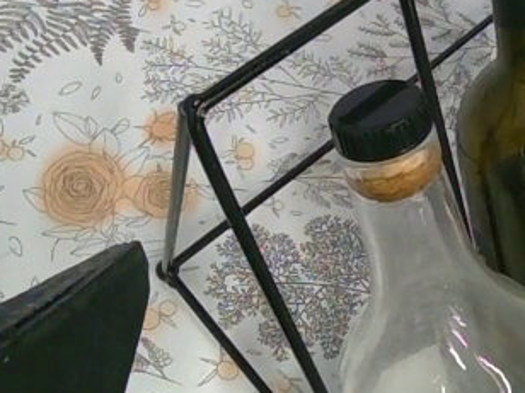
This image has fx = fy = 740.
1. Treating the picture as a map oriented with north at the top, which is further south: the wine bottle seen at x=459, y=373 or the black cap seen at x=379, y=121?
The wine bottle.
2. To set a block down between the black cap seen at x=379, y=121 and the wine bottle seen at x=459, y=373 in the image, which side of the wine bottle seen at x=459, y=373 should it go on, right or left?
Left.
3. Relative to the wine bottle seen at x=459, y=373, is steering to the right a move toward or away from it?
Toward.
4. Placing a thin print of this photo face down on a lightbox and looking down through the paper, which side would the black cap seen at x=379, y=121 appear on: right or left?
Left.
